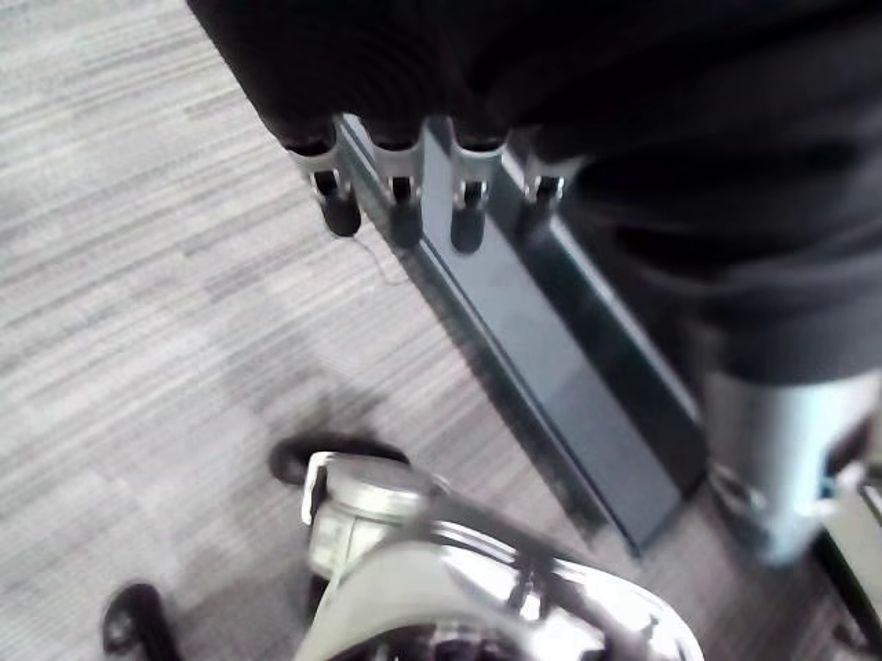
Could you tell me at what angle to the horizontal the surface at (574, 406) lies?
approx. 3 degrees
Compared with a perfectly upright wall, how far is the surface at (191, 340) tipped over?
approx. 90 degrees
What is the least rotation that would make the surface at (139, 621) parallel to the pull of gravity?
approx. 85 degrees
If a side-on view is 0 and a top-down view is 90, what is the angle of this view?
approx. 71 degrees
